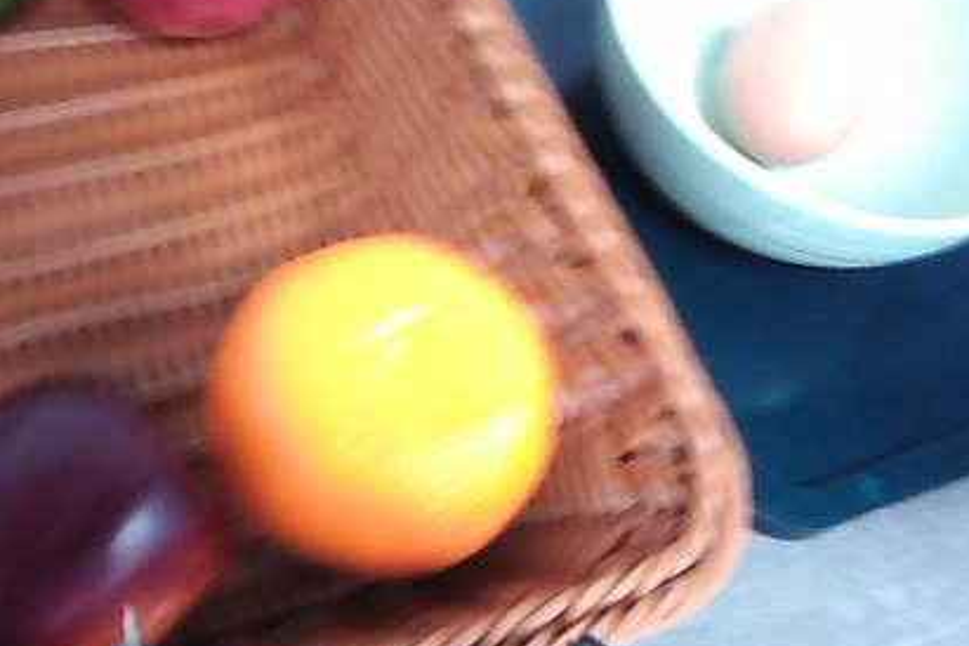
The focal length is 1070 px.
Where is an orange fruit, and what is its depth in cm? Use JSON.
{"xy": [380, 394], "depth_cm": 21.7}
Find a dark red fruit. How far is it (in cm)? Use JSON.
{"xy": [50, 517], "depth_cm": 19.9}
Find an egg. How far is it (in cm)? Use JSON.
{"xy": [800, 64], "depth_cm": 31.9}
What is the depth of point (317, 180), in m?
0.306
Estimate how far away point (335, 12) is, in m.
0.307
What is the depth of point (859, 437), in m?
0.309
